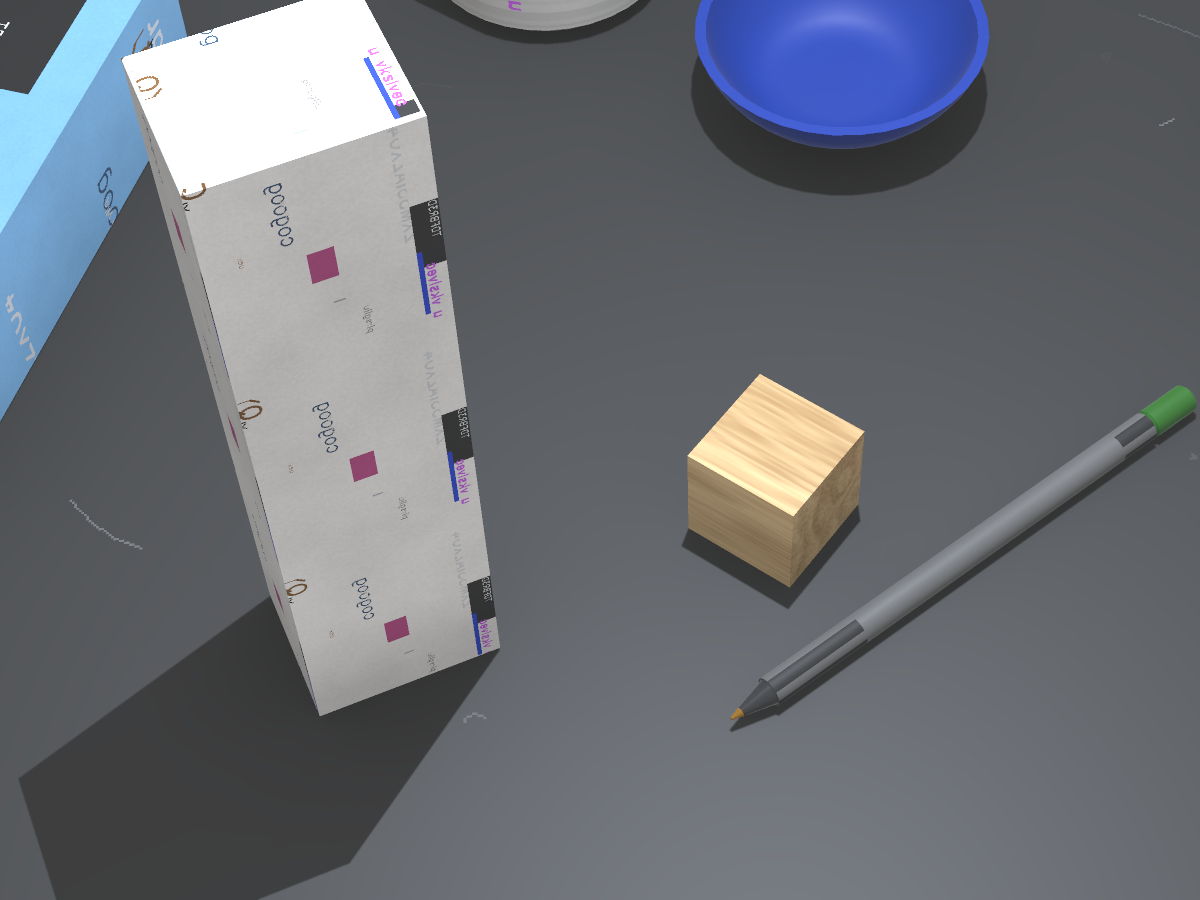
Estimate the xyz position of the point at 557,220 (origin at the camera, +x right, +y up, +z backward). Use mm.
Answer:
(-12, 63, -648)

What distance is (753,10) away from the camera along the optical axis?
2.220 ft

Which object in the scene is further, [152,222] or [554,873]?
[152,222]

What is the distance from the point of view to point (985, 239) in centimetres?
63.8

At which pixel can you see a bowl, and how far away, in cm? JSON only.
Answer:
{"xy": [842, 64], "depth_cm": 67.4}

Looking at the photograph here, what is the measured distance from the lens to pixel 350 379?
0.468 m

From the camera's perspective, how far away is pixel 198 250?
42.3cm

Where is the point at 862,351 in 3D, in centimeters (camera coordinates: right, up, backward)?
(6.9, 2.6, -61.7)

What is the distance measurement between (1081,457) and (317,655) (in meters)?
0.195

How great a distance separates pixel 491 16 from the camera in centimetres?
68.5

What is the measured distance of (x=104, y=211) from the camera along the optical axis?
2.119 feet

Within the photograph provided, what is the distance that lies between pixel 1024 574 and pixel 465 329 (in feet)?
0.529

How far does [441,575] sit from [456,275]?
0.129 meters

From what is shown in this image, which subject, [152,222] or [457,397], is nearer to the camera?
[457,397]

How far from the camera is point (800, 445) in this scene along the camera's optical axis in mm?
562

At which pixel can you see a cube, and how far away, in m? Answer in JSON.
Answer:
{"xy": [774, 479], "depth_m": 0.556}

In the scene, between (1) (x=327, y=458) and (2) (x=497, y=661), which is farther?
(2) (x=497, y=661)

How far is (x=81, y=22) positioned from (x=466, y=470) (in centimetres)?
20.6

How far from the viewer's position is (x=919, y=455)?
1.956 feet
